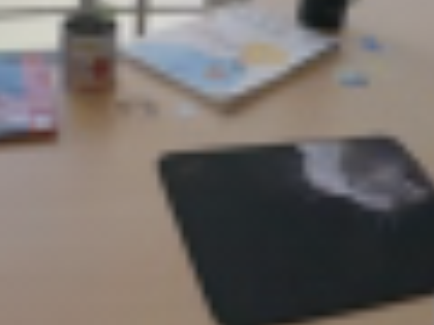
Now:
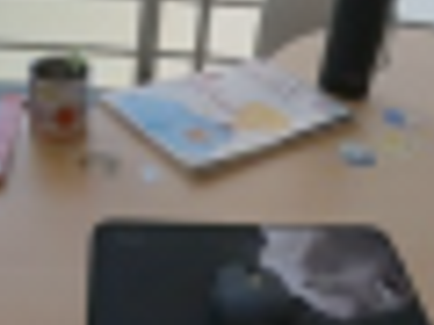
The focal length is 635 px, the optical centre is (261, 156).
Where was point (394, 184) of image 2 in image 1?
[389, 100]
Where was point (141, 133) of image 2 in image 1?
[165, 76]
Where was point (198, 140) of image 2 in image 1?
[218, 78]
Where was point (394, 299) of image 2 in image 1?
[420, 191]
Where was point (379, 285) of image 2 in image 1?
[406, 182]
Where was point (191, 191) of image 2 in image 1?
[223, 122]
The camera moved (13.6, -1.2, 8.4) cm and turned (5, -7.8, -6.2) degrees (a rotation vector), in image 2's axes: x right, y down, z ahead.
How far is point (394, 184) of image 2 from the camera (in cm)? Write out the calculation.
Match in image 1: (389, 100)
Lens distortion: small
Corrected for the turn = (389, 100) rotated by (-5, 7.8, 6.2) degrees = (484, 174)
Parallax in x = 484 − 394 = 90 px
Pixels from centre = 484 − 261 = 223 px
Depth = (focal length × move right − pixels from centre × move ahead) ÷ parallax = (635 × 13.6 − 223 × 8.4) ÷ 90 = (8636 − 1873.2) ÷ 90 = 6762.8 ÷ 90 = 75.1 cm
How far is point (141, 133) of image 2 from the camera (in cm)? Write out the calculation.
Match in image 1: (165, 76)
Lens distortion: small
Corrected for the turn = (165, 76) rotated by (-5, 7.8, 6.2) degrees = (258, 127)
Parallax in x = 258 − 141 = 117 px
Pixels from centre = 258 − 261 = -3 px
Depth = (focal length × move right − pixels from centre × move ahead) ÷ parallax = (635 × 13.6 − (-3) × 8.4) ÷ 117 = (8636 − (-25.2)) ÷ 117 = 8661.2 ÷ 117 = 74.0 cm
